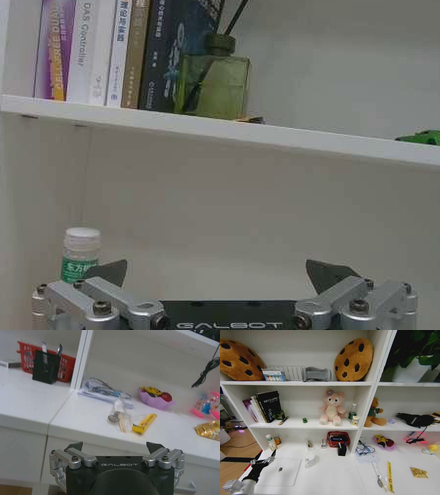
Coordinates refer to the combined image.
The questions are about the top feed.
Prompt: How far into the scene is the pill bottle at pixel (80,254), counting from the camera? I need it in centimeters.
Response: 41.9 cm.

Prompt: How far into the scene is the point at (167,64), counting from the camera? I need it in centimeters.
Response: 45.2 cm.

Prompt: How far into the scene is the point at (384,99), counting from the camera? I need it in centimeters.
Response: 60.1 cm.

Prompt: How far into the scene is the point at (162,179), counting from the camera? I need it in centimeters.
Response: 62.8 cm.

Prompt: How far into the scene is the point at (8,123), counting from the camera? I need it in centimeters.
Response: 41.8 cm.

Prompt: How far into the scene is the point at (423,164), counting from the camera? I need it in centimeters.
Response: 37.4 cm.

